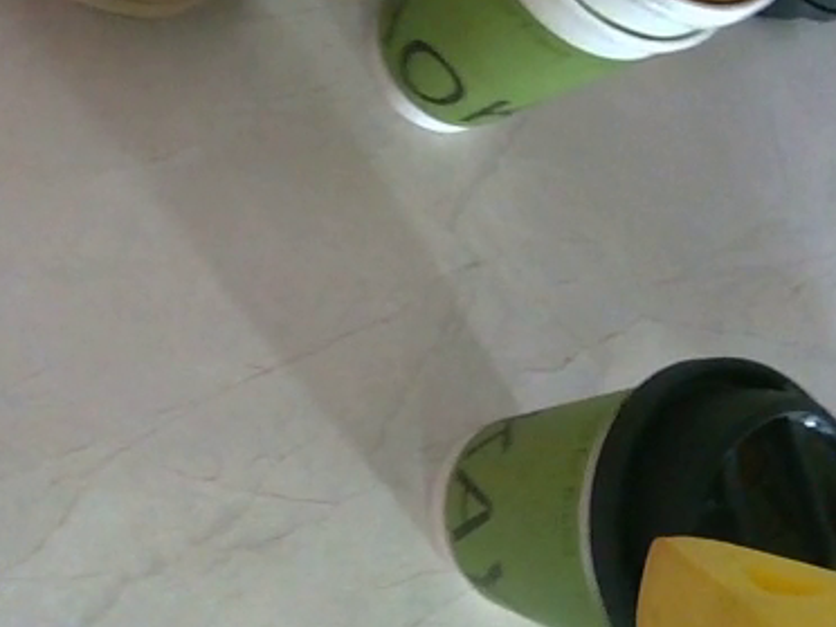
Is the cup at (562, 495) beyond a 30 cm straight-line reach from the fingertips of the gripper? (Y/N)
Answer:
N.
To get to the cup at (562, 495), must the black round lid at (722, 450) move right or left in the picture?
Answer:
Left.
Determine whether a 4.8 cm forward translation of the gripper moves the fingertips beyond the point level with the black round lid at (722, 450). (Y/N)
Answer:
N.
